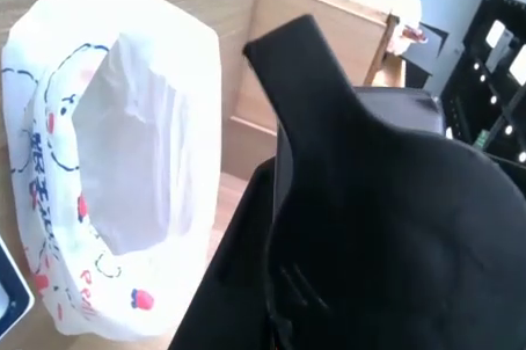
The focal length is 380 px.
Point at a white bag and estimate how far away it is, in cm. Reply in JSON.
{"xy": [115, 139], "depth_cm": 42.2}
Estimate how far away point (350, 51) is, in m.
0.71
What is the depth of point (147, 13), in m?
0.29
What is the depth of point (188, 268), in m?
0.47
